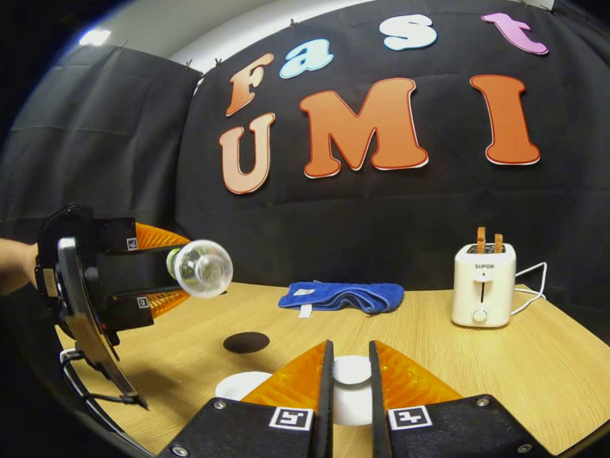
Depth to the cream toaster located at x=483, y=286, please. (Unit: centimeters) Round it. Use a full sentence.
The camera is separated from the cream toaster located at x=483, y=286 by 31 cm.
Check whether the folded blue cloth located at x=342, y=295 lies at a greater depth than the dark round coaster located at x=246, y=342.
yep
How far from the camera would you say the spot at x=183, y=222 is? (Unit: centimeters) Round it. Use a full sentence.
The spot at x=183, y=222 is at a depth of 108 cm.
